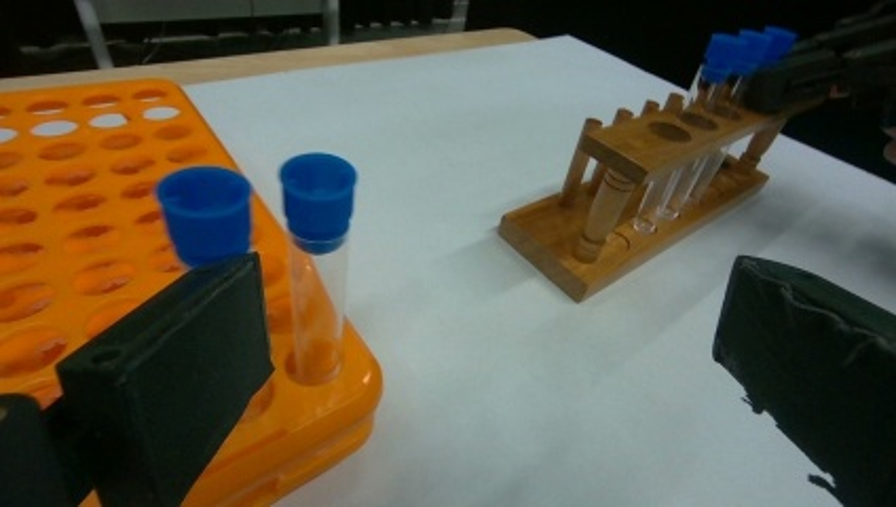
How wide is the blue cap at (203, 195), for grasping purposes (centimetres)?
1.4 cm
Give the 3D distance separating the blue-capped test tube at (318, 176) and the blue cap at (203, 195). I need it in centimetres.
2.3 cm
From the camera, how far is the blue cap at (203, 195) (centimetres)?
8.8 cm
